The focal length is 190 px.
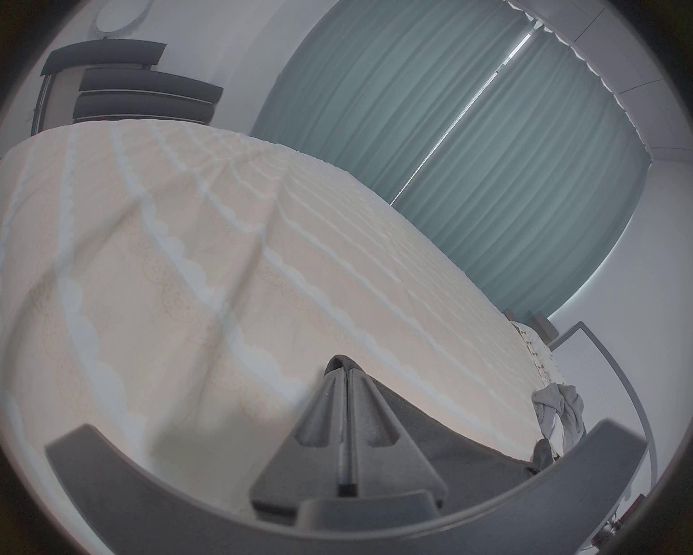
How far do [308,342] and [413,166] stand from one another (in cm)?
143.6

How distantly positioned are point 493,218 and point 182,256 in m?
1.57

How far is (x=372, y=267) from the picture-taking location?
27.5 centimetres

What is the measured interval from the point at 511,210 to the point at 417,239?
958mm

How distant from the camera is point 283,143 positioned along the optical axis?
4.837ft

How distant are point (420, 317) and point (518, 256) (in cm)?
147.4

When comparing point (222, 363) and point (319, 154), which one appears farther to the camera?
point (319, 154)

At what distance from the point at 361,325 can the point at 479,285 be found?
59.54 inches

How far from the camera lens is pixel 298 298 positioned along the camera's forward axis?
0.15 meters

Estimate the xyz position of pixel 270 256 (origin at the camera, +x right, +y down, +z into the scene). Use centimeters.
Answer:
(-6.9, -1.9, 16.2)

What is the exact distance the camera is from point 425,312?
0.903 ft

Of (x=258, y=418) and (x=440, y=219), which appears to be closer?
(x=258, y=418)

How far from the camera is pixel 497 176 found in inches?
38.25

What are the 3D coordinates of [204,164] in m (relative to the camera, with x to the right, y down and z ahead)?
(-0.200, -0.159, 0.200)

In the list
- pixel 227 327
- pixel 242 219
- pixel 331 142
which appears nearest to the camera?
pixel 227 327

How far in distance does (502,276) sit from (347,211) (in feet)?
4.74

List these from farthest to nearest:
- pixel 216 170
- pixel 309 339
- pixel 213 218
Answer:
pixel 216 170
pixel 213 218
pixel 309 339

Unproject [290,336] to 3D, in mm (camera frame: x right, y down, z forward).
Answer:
(-38, 40, 121)

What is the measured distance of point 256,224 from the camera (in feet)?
0.58

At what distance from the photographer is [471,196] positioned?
3.593 ft

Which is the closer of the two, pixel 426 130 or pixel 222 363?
pixel 222 363

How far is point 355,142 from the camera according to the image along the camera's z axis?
125.9 cm

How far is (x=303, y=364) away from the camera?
4.41 inches
